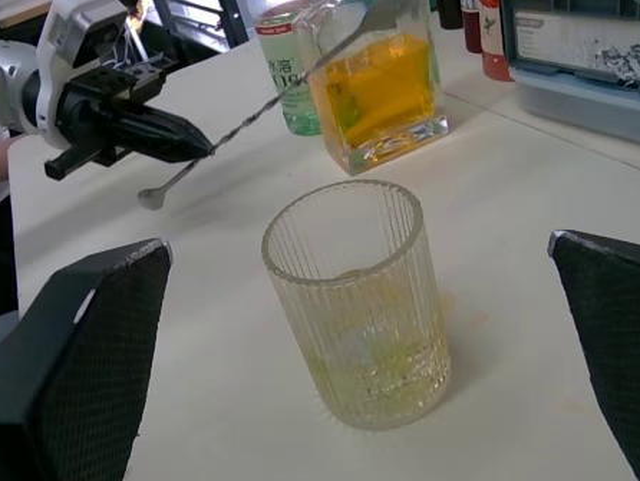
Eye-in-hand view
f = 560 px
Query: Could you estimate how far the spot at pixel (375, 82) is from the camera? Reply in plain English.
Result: Looks like 40.3 cm.
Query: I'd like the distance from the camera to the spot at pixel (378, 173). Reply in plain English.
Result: It's about 42.8 cm away.
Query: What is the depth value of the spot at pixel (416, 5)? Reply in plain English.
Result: It's about 38.9 cm away.
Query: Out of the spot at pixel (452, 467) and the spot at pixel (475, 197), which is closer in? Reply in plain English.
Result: It looks like the spot at pixel (452, 467) is nearer.
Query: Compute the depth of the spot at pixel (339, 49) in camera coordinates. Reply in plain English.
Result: The camera is 38.9 cm from the spot at pixel (339, 49).
